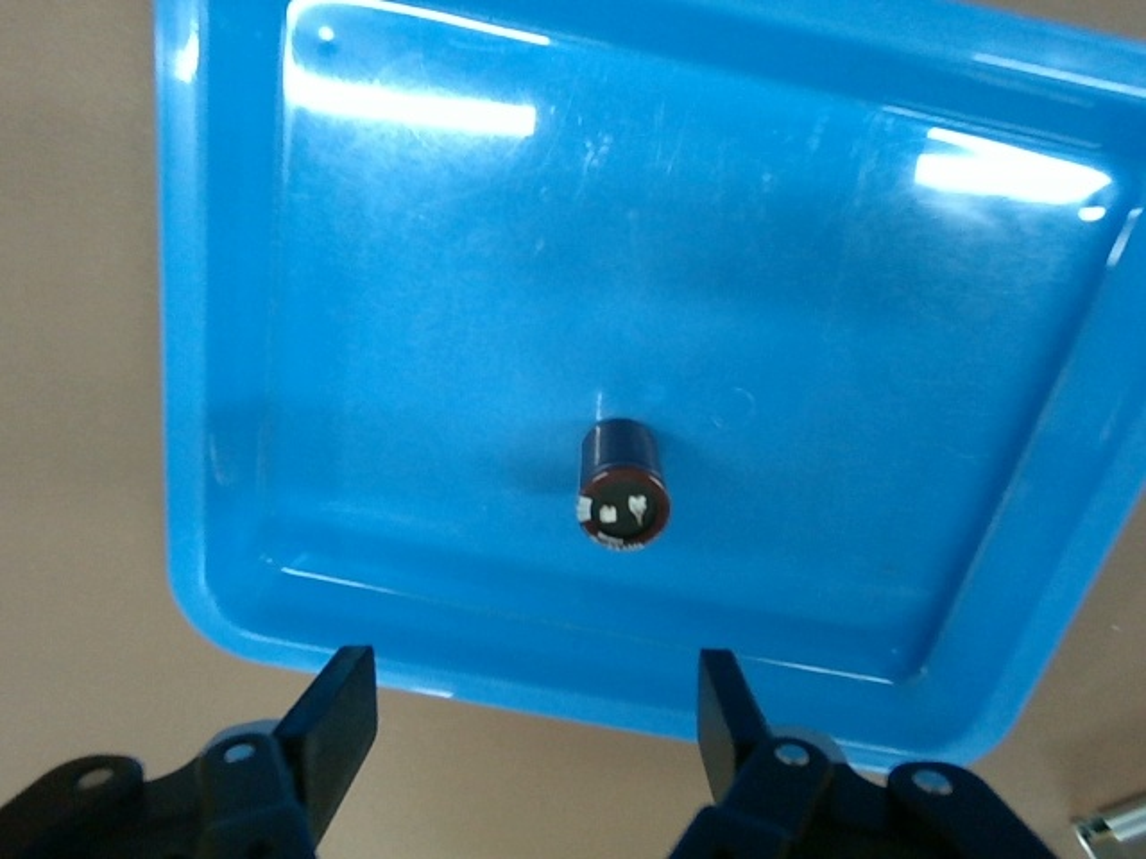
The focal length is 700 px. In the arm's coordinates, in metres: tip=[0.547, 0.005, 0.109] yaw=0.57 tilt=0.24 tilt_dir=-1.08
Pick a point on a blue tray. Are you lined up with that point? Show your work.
Blue tray: at (821, 240)
Spot straight below the gripper: (557, 499)
Gap right in the image ≈ 0.093 m
Gap up in the image ≈ 0.097 m
Image right, in the arm's axes = (cos(yaw), sin(yaw)) = (cos(0.57), sin(0.57)) = (0.842, 0.540)
Image up, in the arm's axes = (-sin(yaw), cos(yaw)) = (-0.540, 0.842)
Move = gap right × image right + gap up × image up = 0.093 × (0.842, 0.540) + 0.097 × (-0.540, 0.842) = (0.026, 0.132) m
Goal = tip + move = (0.547, 0.005) + (0.026, 0.132) = (0.573, 0.137) m
Length of the move = √(0.026² + 0.132²) = 0.135 m
Lined up (within 0.02 m)? 0.135 ≥ 0.02, so no
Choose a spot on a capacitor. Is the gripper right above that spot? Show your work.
Capacitor: at (622, 501)
Spot straight below the gripper: (557, 499)
Gap right in the image ≈ 0.023 m
Gap up in the image ≈ 0.020 m
Image right, in the arm's axes = (cos(yaw), sin(yaw)) = (cos(0.57), sin(0.57)) = (0.842, 0.540)
Image up, in the arm's axes = (-sin(yaw), cos(yaw)) = (-0.540, 0.842)
Move = gap right × image right + gap up × image up = 0.023 × (0.842, 0.540) + 0.020 × (-0.540, 0.842) = (0.009, 0.029) m
Goal = tip + move = (0.547, 0.005) + (0.009, 0.029) = (0.556, 0.034) m
Length of the move = √(0.009² + 0.029²) = 0.030 m
Lined up (within 0.02 m)? 0.030 ≥ 0.02, so no
